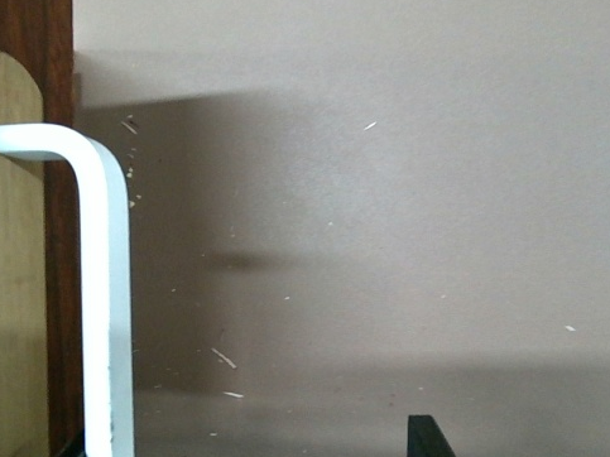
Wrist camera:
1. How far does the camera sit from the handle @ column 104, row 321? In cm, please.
11.9
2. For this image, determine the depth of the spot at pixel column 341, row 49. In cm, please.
27.0
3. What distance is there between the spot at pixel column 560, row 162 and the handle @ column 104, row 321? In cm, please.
22.7
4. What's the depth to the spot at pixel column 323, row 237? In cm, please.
26.7
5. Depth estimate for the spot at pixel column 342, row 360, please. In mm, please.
262
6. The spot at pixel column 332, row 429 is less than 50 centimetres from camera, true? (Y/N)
Y
